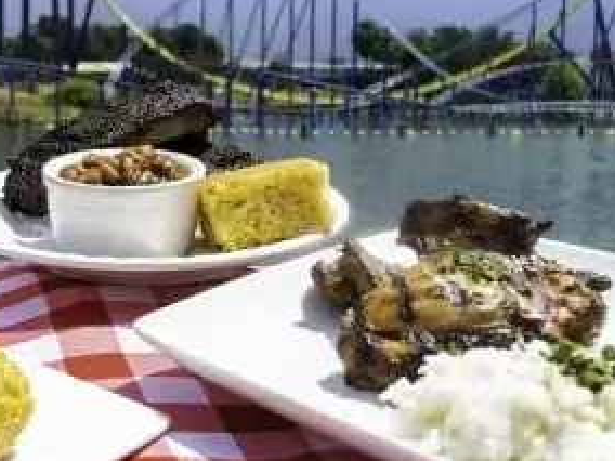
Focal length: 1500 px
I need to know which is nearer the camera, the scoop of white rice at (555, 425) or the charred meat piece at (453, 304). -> The scoop of white rice is closer.
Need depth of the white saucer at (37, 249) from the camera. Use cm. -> I'd estimate 75.2 centimeters.
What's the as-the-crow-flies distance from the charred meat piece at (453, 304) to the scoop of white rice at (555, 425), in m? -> I'd say 0.092 meters.
